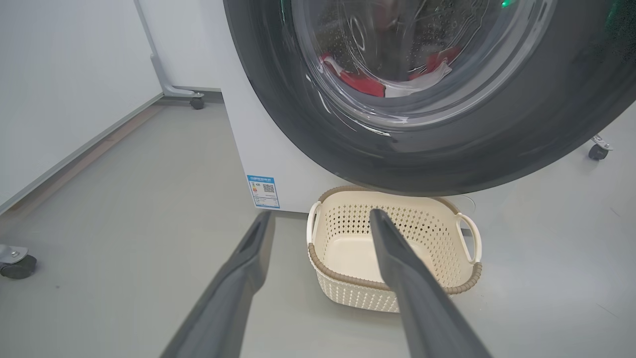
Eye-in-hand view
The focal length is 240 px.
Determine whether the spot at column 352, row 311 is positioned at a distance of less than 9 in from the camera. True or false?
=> False
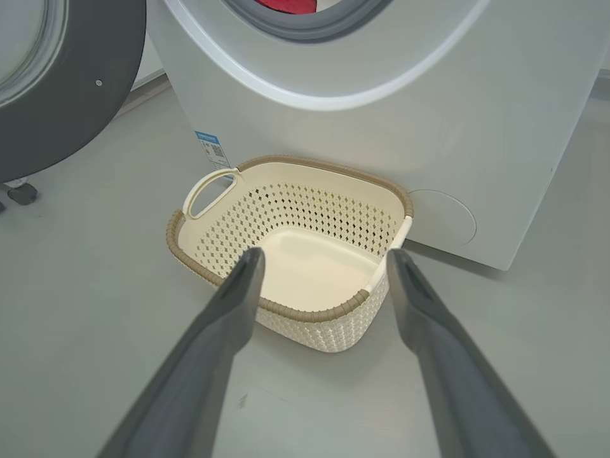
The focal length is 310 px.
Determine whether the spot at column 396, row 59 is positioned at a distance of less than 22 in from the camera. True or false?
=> True
